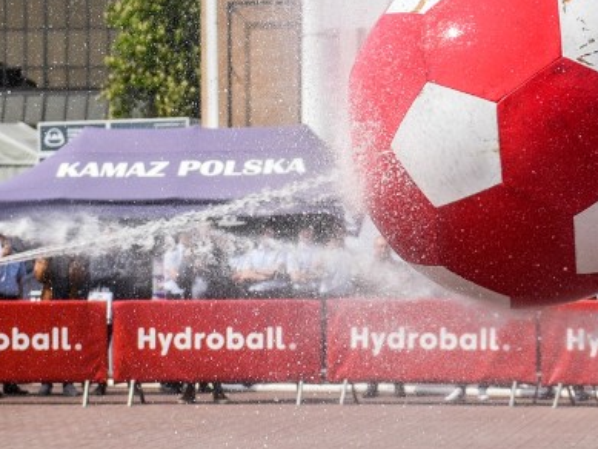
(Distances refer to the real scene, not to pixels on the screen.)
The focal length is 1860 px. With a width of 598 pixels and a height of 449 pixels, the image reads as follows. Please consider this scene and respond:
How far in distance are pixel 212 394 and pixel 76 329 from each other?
1.51 metres

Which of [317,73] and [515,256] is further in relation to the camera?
[317,73]

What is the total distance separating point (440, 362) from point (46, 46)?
57.5 meters

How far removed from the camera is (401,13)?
6.34m

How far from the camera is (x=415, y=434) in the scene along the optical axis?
14448 mm

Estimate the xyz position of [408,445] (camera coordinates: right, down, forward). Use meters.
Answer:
(0.80, 1.62, 13.64)

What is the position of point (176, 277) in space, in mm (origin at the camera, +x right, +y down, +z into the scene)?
(-1298, 559, 19580)

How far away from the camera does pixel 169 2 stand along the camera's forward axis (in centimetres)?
4932

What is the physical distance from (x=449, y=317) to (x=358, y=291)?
1154 millimetres

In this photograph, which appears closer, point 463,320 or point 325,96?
point 325,96

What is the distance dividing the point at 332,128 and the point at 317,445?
6049 millimetres

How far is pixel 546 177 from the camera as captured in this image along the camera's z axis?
589 cm

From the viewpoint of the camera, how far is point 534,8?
602 centimetres

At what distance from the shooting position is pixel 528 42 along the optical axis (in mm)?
5947

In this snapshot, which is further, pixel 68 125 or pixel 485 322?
pixel 68 125

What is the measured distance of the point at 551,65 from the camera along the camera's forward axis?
5868mm

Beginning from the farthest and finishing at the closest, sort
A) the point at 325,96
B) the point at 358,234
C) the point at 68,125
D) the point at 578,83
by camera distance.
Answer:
the point at 68,125, the point at 358,234, the point at 325,96, the point at 578,83

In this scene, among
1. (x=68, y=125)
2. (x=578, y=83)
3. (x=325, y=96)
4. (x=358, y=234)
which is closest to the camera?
(x=578, y=83)

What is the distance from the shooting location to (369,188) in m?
6.34

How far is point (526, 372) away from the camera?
1711 cm

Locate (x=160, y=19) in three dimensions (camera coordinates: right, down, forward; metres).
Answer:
(-3.66, -5.42, 49.23)

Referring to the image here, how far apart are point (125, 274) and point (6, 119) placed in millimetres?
53035

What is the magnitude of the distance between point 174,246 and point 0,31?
5563cm
